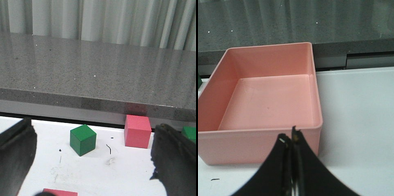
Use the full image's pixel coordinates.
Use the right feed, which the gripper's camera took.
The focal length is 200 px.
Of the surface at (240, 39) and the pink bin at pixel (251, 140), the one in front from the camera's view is the pink bin at pixel (251, 140).
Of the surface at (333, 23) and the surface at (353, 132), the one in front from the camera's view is the surface at (353, 132).
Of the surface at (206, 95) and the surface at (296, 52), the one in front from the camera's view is the surface at (206, 95).
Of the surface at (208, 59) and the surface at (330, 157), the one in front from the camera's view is the surface at (330, 157).
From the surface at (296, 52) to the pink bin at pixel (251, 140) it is 313 mm.
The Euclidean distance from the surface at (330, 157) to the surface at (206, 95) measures 282 mm.
